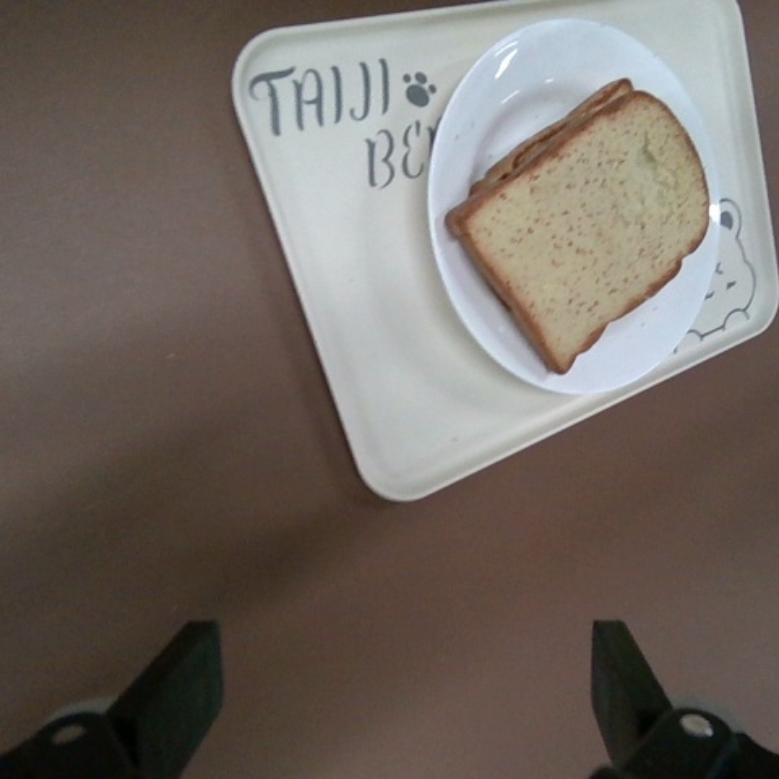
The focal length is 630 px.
Query: Vertical offset of the plate at 537,72 w.r.t. gripper axis, end-effector frame. Report lengths in cm.
Result: 23.5 centimeters up.
Query: Is the bread slice at 589,223 positioned to the left or right of the gripper in this frame?
Result: Right.
Query: how much further does the gripper need to advance to be level with the bread slice at 589,223
Report lengths in cm.
Result: 20.2 centimeters.
Query: Report the distance the plate at 537,72 lies ahead of the fingertips along the gripper's heading. Report lengths in cm.
Result: 22.8 centimeters.
